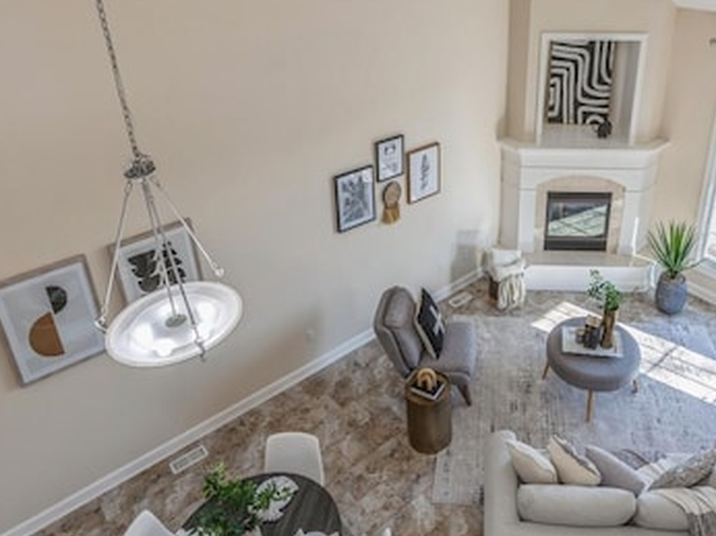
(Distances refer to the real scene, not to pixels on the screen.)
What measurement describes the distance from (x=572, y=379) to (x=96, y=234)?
382 centimetres

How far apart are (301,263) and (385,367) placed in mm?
1393

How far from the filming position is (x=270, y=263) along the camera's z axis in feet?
19.0

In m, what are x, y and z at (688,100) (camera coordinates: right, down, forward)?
(3.48, -1.77, 6.52)

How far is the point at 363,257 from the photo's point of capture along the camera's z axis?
646 cm

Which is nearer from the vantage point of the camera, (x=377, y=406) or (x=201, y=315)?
(x=201, y=315)

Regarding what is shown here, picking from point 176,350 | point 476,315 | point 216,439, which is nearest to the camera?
point 176,350

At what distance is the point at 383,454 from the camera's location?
18.5 ft

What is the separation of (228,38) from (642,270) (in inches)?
195

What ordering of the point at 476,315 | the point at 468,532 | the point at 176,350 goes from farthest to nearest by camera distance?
the point at 476,315 > the point at 468,532 > the point at 176,350

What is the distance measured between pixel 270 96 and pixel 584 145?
3518 mm

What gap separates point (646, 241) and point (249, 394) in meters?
4.61

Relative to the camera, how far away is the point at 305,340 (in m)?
6.39

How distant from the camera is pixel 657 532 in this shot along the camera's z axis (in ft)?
13.0

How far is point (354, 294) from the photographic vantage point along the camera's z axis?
21.6 feet

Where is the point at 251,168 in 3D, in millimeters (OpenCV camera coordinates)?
(-788, -778, 5325)

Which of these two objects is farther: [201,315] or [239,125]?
[239,125]

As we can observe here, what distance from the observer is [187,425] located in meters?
5.94

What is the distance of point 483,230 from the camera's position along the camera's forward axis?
295 inches

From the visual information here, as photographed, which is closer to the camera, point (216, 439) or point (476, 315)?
point (216, 439)

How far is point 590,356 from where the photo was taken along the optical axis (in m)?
5.71

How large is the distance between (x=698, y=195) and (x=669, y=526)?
4178 millimetres

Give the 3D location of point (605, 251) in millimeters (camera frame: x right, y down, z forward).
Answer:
(2870, -189, 7423)
